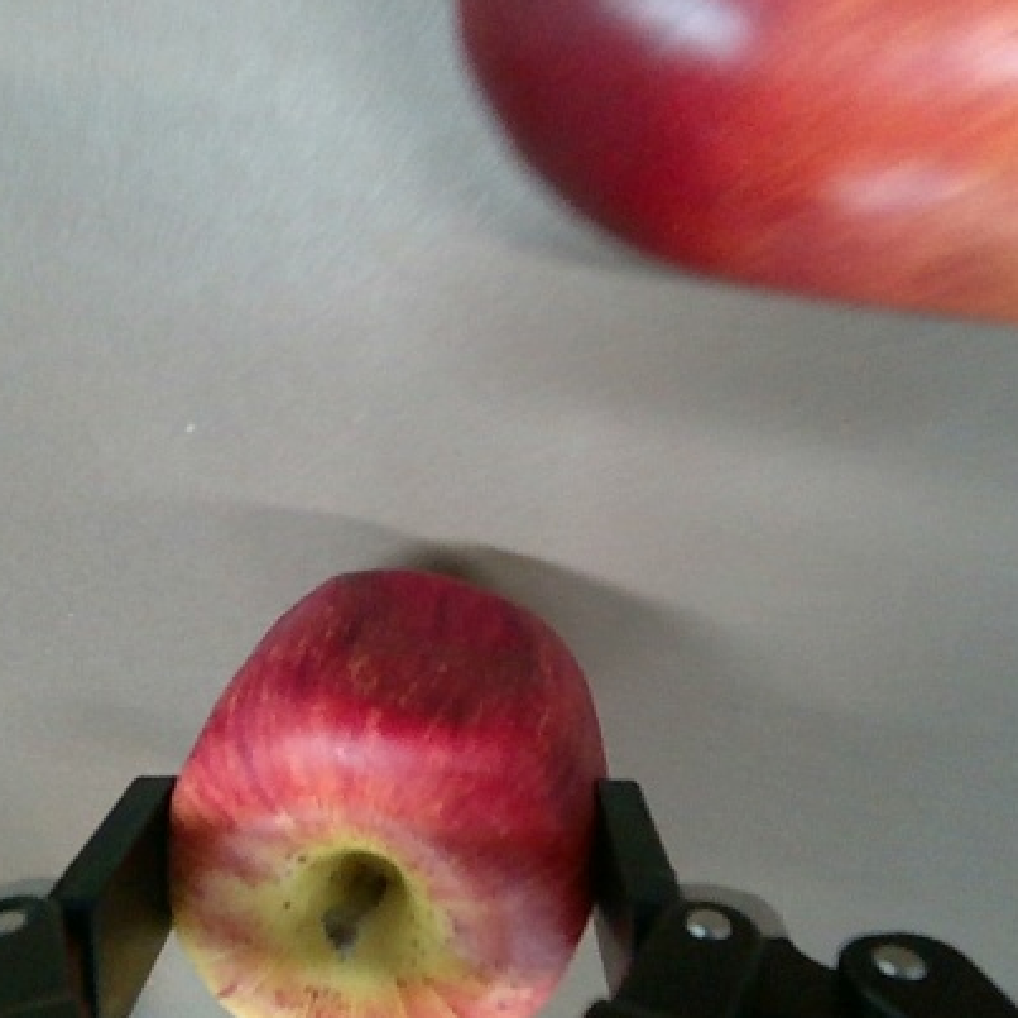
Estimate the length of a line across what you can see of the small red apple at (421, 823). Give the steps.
Actual span ≈ 6.0 cm
Edge pixels: (172, 800), (590, 839)
Apparent span = √((590 − 172)² + (839 − 800)²) = 420 px
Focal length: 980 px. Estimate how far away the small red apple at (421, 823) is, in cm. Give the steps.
Distance from the camera = focal length × actual span ÷ apparent span = 980 × 6.0 ÷ 420 = 14.0 cm
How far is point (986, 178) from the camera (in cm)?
11.9
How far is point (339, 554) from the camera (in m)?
0.20
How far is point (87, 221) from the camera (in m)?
0.19
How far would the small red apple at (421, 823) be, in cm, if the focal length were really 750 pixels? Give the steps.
Distance from the camera = focal length × actual span ÷ apparent span = 750 × 6.0 ÷ 420 = 10.7 cm
